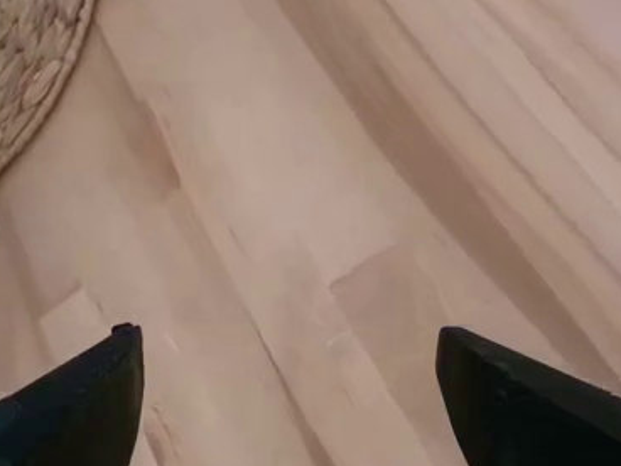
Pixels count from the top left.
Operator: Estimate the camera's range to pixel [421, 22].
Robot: Depth: 33.0 cm.
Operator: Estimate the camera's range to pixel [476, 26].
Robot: Depth: 32.1 cm.
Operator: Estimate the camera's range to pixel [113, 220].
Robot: Depth: 35.2 cm.
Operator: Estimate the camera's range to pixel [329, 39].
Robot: Depth: 34.2 cm.
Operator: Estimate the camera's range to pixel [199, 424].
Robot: Depth: 30.5 cm.
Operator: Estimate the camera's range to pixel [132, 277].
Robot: Depth: 33.9 cm.
